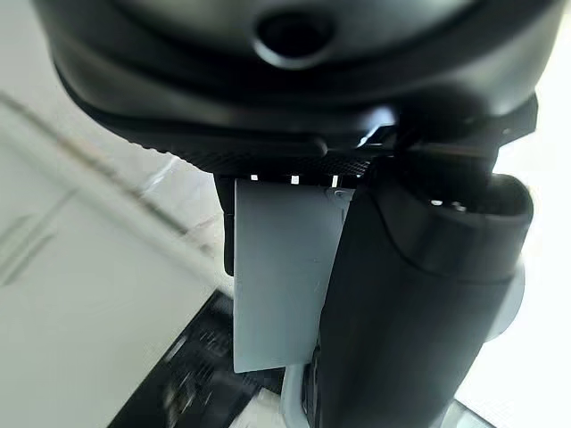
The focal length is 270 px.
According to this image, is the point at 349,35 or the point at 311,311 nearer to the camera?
the point at 349,35

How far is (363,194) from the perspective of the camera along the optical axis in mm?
73

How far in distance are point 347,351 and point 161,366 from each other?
1.010 metres

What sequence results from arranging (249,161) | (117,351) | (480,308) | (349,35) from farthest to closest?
(117,351)
(249,161)
(480,308)
(349,35)

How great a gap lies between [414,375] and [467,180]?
0.166ft

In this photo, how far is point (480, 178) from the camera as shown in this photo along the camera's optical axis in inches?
2.47

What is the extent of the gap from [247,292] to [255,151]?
0.186 ft

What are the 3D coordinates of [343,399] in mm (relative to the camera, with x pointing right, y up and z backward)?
(13, -51, -80)

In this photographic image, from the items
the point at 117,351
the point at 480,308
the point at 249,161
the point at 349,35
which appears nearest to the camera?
the point at 349,35

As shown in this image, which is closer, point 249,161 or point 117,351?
point 249,161

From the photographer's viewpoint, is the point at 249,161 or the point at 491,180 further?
the point at 249,161

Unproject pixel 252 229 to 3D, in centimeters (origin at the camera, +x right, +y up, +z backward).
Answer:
(-1.7, -0.2, -9.7)

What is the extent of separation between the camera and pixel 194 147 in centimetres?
6.2

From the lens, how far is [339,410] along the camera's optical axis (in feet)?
0.271

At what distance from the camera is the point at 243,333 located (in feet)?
0.331

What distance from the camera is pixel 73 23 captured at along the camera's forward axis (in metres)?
0.041

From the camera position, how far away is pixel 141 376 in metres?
0.862

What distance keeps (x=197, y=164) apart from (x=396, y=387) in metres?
0.086

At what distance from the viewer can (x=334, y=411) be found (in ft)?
0.277

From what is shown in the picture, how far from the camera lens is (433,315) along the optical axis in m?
0.064

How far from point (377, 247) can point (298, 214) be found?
38mm

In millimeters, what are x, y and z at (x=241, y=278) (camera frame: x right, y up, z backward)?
(-21, -19, -98)

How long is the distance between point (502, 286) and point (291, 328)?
0.220ft
